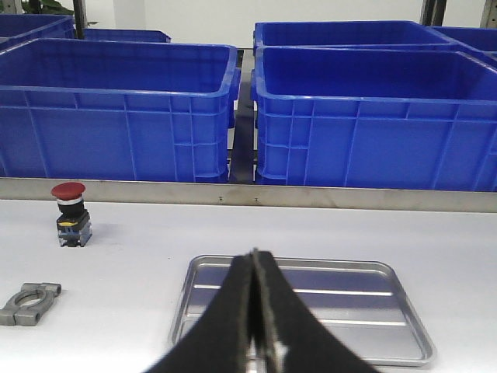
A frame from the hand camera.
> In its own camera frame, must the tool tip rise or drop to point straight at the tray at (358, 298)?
Down
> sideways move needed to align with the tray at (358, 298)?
11 centimetres to the right
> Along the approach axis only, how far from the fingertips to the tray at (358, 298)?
Around 24 centimetres
